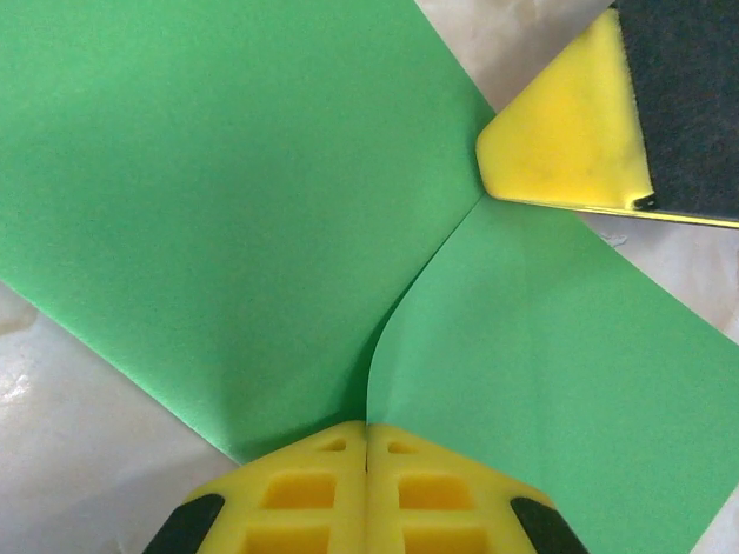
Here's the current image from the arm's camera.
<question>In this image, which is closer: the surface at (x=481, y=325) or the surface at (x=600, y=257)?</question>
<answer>the surface at (x=481, y=325)</answer>
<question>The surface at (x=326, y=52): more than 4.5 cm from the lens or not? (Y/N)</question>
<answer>Y</answer>
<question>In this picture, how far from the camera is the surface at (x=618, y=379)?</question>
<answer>roughly 13.2 cm</answer>
